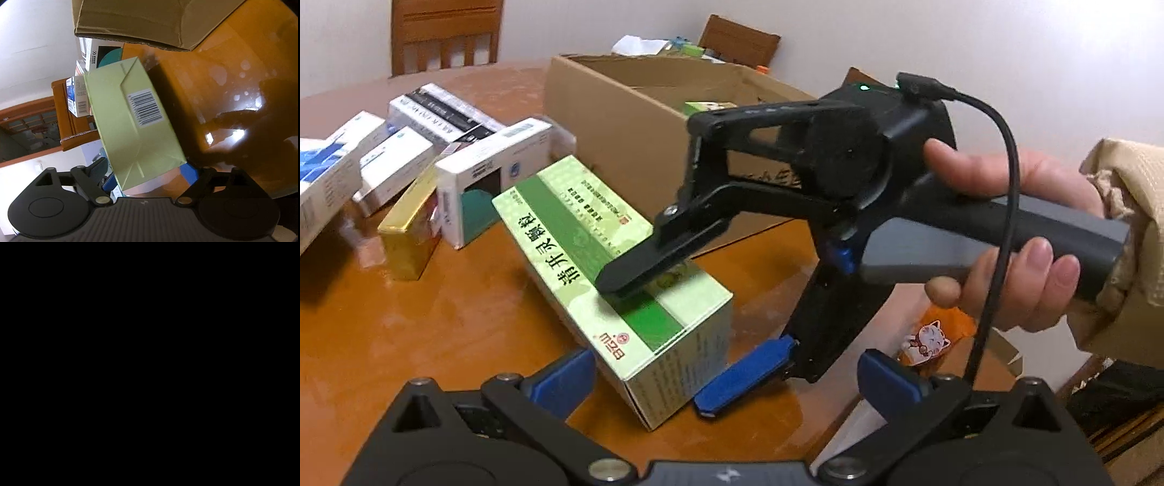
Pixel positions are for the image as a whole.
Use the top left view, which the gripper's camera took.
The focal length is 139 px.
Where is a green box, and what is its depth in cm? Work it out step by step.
Location: (134, 119)
Edge pixels: (101, 139), (165, 112)
Size in the image = √((165 − 101)² + (139 − 112)²) = 69 px
Physical size ≈ 6.2 cm
Depth = focal length × physical size / size in the image = 139 × 6.2 / 69 = 12.5 cm
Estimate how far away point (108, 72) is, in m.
0.13
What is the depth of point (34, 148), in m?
2.63
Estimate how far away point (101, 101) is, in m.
0.12
